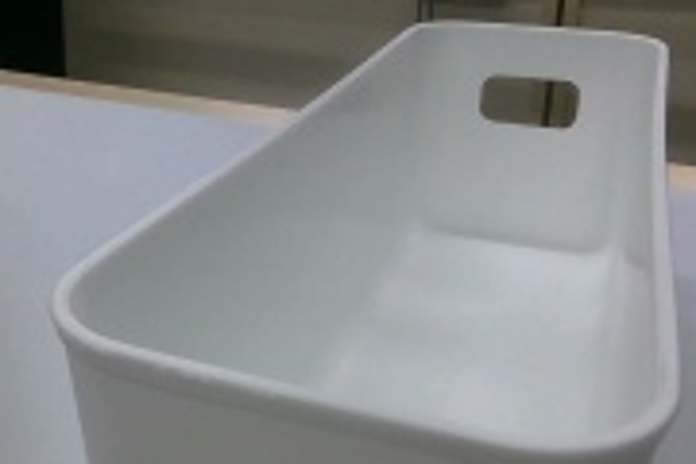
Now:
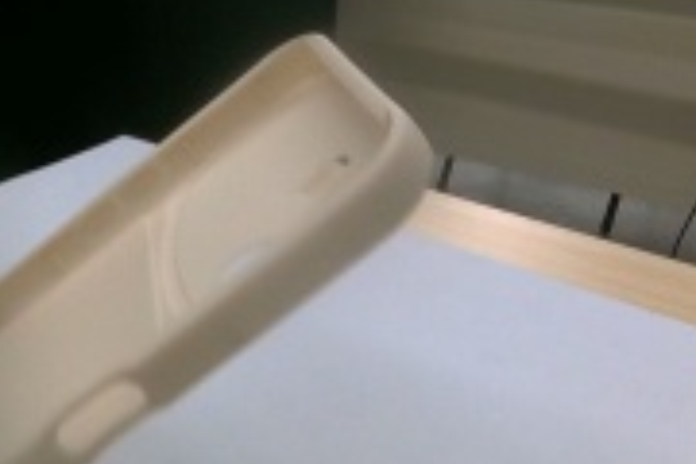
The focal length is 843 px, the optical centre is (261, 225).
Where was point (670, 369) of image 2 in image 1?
[219, 141]
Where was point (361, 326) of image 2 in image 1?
out of view
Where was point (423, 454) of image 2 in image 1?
[21, 194]
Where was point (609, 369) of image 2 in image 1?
[176, 146]
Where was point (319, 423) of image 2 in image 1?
out of view
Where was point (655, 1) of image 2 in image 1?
out of view
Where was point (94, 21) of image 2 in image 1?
out of view
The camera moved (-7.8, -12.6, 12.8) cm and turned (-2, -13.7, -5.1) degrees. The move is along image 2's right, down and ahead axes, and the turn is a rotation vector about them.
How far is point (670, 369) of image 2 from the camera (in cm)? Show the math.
In image 1: (219, 141)
Lens distortion: small
With the camera's turn undone = (219, 141) rotated by (2, 13.7, 5.1) degrees = (432, 115)
Disparity in y = 115 − 369 = -254 px
Pixels from centre = 115 − 225 = -110 px
Depth = (focal length × move down − pixels from centre × move ahead) / disparity = (843 × (-12.6) − (-110) × 12.8) / (-254) = (-10621.8 − (-1408)) / (-254) = -9213.8 / (-254) = 36.3 cm
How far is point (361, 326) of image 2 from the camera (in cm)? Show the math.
In image 1: out of view, so can't triangulate
Depth by eye ≈ 40.2 cm
